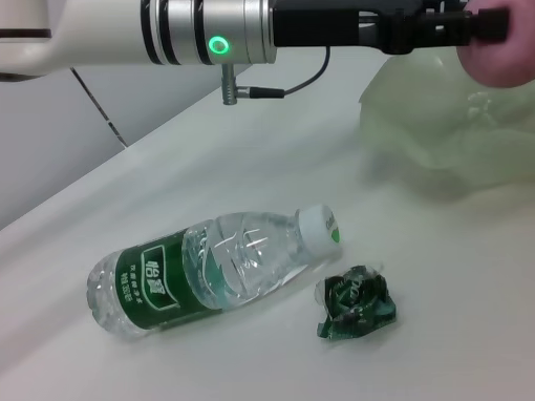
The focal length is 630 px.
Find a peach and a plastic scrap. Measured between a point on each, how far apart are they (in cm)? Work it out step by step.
Peach: pixel (517, 38), depth ≈ 37.2 cm
Plastic scrap: pixel (359, 295), depth ≈ 35.9 cm
Offset across the image ≈ 17.4 cm
Depth offset = 37.2 - 35.9 = 1.3 cm
Straight-line distance = sqrt(offset across the image^2 + depth offset^2) = sqrt(17.4^2 + 1.3^2) = 17.4 cm
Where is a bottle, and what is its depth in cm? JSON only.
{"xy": [214, 264], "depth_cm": 41.1}
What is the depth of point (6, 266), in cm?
68.8
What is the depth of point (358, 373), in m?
0.34
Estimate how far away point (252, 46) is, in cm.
40.3
